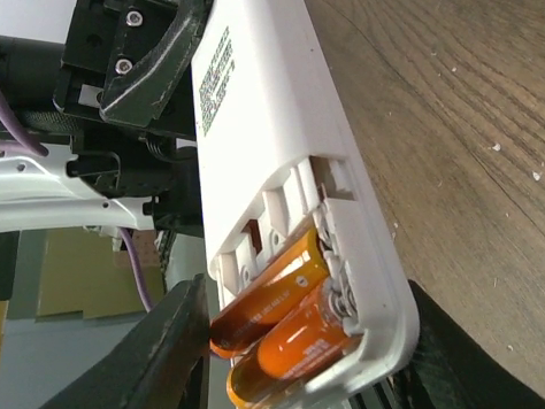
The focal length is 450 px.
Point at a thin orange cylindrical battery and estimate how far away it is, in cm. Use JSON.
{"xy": [309, 339], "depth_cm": 7.4}
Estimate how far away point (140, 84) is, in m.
0.170
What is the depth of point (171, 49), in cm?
15.2
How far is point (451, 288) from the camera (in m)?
0.304
